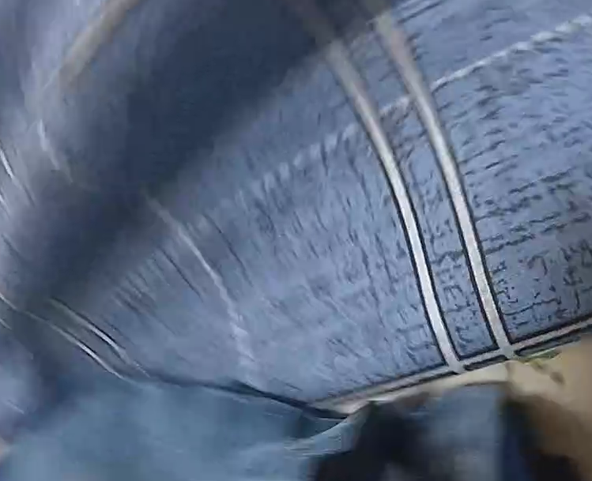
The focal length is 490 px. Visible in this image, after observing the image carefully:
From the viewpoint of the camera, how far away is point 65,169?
0.415 ft

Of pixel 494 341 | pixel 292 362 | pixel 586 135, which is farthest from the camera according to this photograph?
pixel 292 362

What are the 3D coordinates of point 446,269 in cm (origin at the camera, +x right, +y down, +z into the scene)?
(3.4, 0.7, 10.6)

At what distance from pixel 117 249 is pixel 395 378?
90mm

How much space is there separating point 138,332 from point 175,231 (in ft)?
0.146

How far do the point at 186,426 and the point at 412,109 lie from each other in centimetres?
10.9

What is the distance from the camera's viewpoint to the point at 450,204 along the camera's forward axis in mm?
102

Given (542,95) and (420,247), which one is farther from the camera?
(420,247)

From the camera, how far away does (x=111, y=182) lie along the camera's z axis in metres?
0.128

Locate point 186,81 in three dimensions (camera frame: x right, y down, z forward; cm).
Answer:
(-2.7, -3.7, 10.8)

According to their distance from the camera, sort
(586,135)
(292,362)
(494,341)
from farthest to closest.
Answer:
(292,362)
(494,341)
(586,135)

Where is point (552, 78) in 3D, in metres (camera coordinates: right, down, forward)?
(0.050, -0.035, 0.085)

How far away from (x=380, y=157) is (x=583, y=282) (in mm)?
53

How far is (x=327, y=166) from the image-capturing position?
0.371 ft

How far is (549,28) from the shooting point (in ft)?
0.273

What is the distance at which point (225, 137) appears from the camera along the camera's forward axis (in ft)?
0.385

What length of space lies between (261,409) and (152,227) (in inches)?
2.43

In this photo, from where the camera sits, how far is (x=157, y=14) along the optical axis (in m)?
0.099

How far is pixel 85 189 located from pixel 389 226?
0.085m

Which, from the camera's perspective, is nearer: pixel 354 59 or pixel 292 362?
pixel 354 59

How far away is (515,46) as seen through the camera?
87mm

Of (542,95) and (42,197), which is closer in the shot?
(542,95)

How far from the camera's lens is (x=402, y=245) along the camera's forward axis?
11.0 cm
